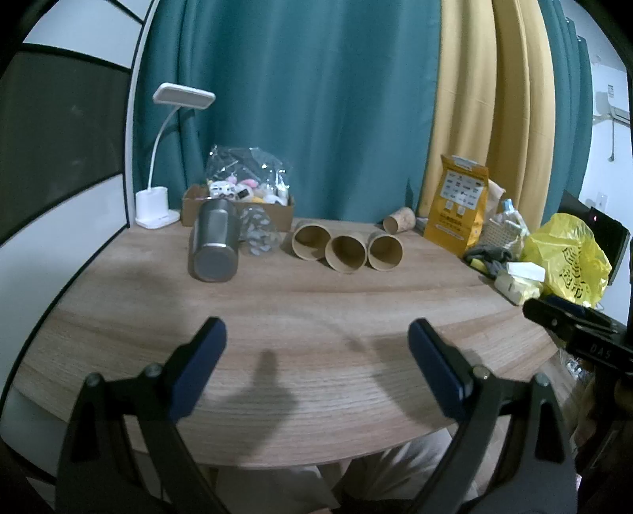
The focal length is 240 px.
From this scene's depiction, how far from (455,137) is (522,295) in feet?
1.764

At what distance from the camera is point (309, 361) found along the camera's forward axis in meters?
0.252

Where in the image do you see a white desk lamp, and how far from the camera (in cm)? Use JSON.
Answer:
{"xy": [158, 205], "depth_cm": 48.4}

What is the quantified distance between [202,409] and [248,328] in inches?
4.78

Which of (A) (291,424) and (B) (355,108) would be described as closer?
(A) (291,424)

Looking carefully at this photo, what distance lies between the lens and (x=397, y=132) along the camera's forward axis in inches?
23.66

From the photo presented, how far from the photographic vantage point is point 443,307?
37.9 cm

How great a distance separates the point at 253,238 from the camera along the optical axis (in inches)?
17.86

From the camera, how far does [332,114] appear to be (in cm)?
56.7

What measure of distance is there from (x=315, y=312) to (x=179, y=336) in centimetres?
18.2

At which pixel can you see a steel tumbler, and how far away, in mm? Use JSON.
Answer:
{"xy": [215, 252], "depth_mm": 318}

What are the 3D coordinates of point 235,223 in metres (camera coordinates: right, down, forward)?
(-0.136, -0.055, 0.396)

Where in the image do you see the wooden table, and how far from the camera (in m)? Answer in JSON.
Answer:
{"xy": [317, 300], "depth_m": 0.354}

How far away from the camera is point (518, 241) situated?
0.487 meters

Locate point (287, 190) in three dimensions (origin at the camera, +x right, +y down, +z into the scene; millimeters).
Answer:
(-70, -163, 590)

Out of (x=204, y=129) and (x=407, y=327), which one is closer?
(x=407, y=327)

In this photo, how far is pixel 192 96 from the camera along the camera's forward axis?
1.213 feet

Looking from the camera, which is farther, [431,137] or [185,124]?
[431,137]

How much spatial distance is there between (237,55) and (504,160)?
900 millimetres

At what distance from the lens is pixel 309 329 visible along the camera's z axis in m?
0.298
